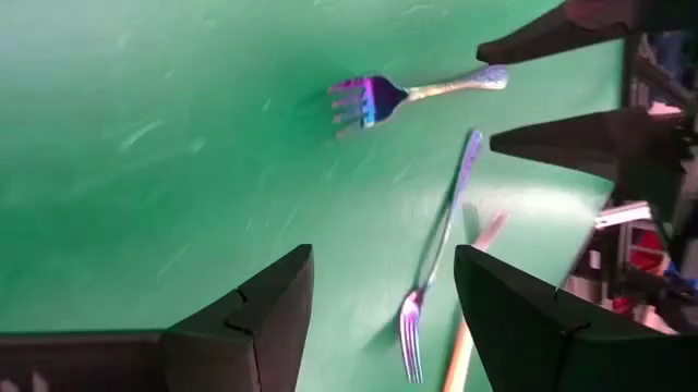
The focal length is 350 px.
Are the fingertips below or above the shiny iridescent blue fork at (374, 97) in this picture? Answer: below
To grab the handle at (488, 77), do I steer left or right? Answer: right
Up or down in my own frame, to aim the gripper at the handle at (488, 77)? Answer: up
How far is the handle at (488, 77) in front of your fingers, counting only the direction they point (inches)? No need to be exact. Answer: 7 in
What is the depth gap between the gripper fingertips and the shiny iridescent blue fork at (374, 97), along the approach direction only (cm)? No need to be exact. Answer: 8 cm
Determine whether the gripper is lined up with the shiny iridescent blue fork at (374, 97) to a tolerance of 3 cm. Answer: nope
